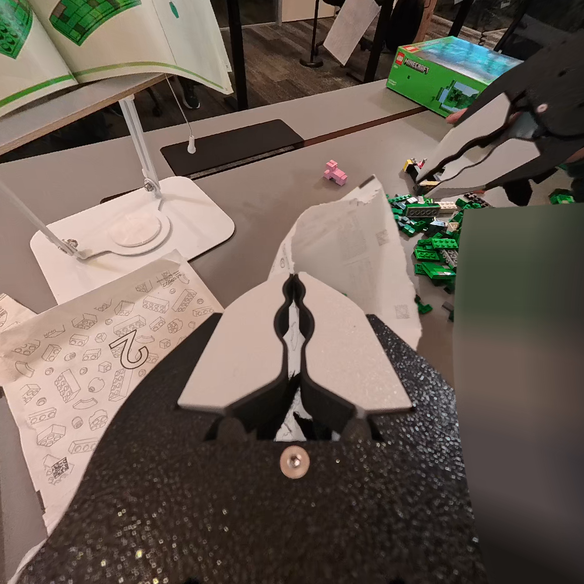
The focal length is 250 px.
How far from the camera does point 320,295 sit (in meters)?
0.107

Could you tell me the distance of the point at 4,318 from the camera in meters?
0.261

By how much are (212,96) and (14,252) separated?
2.381m

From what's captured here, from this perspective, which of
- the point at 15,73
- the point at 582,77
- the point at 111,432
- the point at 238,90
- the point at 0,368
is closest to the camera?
the point at 111,432

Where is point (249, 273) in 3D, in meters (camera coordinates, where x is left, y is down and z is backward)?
(0.055, -0.024, -0.317)

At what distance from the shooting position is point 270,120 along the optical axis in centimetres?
51.8

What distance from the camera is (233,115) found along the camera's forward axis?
1.706 feet

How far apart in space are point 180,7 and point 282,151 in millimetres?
263

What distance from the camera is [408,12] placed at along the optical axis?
2.562 metres

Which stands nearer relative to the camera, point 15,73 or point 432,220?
point 15,73

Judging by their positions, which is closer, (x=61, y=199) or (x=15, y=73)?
(x=15, y=73)

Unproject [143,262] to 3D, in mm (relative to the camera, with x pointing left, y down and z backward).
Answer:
(189, -37, -312)

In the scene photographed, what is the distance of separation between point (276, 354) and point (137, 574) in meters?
0.051

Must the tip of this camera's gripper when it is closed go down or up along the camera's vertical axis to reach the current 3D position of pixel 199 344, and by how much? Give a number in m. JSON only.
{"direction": "down", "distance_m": 0.027}

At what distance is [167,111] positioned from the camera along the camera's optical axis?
187.5cm

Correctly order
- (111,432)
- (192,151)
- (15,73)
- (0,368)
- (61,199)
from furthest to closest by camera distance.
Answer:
(61,199)
(192,151)
(0,368)
(15,73)
(111,432)

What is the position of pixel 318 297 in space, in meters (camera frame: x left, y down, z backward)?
(-0.011, 0.002, -0.106)

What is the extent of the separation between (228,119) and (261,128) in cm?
7.5

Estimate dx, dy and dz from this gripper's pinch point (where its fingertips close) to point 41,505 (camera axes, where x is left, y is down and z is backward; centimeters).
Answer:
(19.5, 17.5, -4.6)

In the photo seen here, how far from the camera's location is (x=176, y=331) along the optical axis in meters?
0.266

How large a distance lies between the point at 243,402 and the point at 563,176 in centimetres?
71.3

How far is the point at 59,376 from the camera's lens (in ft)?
0.779

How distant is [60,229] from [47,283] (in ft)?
0.281

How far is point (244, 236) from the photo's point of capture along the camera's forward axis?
1.146ft

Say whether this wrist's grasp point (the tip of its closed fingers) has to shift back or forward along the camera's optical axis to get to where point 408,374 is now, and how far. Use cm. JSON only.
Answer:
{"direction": "back", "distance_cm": 7.1}

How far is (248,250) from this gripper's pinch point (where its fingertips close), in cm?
20.7

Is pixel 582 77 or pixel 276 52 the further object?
pixel 276 52
